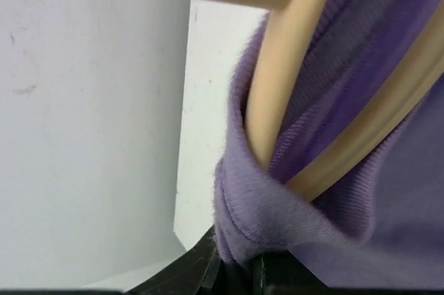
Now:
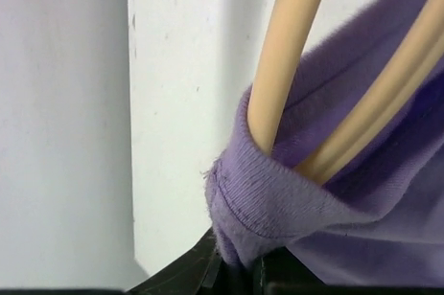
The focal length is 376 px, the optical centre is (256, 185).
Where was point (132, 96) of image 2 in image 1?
[188, 62]
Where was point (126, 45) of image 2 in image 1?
[187, 9]
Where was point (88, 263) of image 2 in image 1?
[128, 230]
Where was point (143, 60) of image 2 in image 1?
[203, 24]
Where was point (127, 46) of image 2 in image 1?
[188, 10]
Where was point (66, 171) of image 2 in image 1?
[115, 135]
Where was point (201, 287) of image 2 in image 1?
on the gripper
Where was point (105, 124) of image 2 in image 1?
[158, 90]
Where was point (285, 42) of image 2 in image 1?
moved
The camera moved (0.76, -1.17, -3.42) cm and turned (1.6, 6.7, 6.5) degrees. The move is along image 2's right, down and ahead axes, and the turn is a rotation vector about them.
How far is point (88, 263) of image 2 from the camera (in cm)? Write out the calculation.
In image 1: (128, 230)
Lens distortion: small
With the camera's turn undone = (128, 230) rotated by (-1.6, -6.7, -6.5) degrees = (83, 261)
Shift in x = 83 - 88 = -5 px, too small to triangulate
Depth by eye ≈ 67.5 cm
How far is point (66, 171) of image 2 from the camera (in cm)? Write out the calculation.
In image 1: (115, 135)
Lens distortion: small
With the camera's turn undone = (115, 135) rotated by (-1.6, -6.7, -6.5) degrees = (58, 163)
Shift in x = 58 - 66 = -8 px, too small to triangulate
Depth by eye ≈ 58.4 cm
